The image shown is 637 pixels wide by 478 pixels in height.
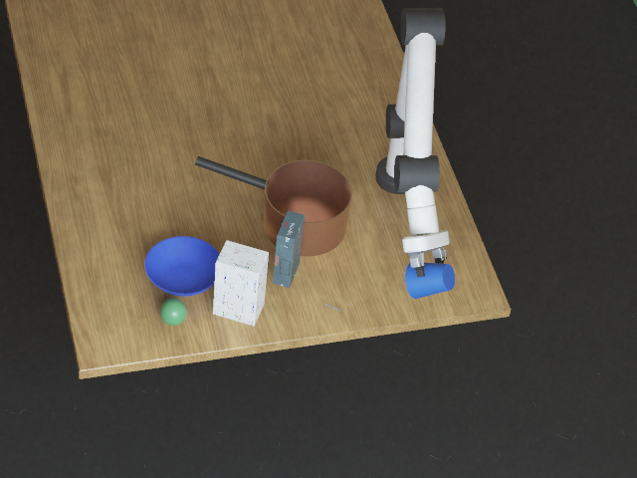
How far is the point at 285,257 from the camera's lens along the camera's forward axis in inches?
149.51

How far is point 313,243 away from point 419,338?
32.49 inches

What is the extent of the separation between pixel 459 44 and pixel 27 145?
1.42 metres

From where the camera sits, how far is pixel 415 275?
3675 mm

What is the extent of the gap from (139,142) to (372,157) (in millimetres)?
564

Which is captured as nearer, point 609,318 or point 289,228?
point 289,228

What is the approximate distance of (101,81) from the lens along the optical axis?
4278 mm

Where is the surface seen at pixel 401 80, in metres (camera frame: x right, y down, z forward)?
(0.187, -0.358, 3.874)

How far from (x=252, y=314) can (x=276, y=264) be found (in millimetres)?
135

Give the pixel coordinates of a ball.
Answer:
[173,312]

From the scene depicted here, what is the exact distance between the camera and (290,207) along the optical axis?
4.03m

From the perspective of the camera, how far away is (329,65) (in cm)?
438.8

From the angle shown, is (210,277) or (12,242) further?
(12,242)

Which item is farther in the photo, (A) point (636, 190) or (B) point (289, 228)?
(A) point (636, 190)

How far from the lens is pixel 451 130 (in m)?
5.20

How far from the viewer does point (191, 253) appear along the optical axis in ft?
12.78

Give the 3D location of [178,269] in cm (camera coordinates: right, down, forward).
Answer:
(-31.5, 6.8, 387.4)

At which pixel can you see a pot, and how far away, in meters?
[302, 195], 4.062 meters

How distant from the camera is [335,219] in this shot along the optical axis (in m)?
3.88
